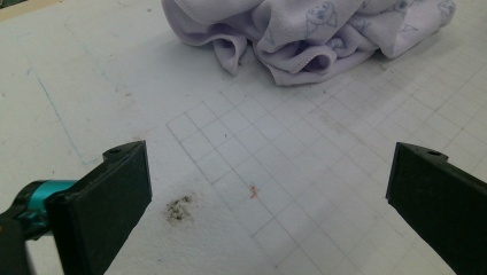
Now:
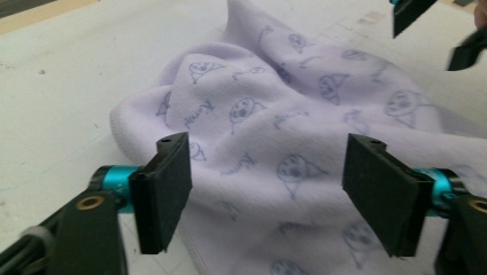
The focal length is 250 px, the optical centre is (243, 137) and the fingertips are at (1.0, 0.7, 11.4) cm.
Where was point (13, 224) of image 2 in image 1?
[136, 108]
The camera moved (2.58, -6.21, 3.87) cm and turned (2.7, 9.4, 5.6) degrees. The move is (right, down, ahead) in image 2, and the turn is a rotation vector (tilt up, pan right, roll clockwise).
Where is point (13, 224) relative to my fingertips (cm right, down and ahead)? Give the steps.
Same point in image 1: (136, 108)
Lens distortion: small
Corrected for the turn = (136, 108) rotated by (-2.7, -9.4, -5.6) degrees = (82, 131)
Parallax in y = 131 − 224 = -93 px
Pixels from centre = 131 − 137 = -6 px
Depth = (focal length × move down − pixels from centre × move ahead) ÷ parallax = (250 × (-6.21) − (-6) × 3.87) ÷ (-93) = (-1552.5 − (-23.22)) ÷ (-93) = -1529.28 ÷ (-93) = 16.4 cm
Right of the camera = (x − centre x) × depth ÷ focal length = (13 − 243) × 16.4 ÷ 250 = -15.1 cm
Down from the camera = (y − centre y) × depth ÷ focal length = (224 − 137) × 16.4 ÷ 250 = 5.7 cm
From the fingertips = (right, down, depth) − fingertips = (-15.1, 5.7, 16.4) − (1.0, 0.7, 11.4) = (-16.1, 5.0, 5.0) cm
If I closed now, would that point be between the fingertips? no
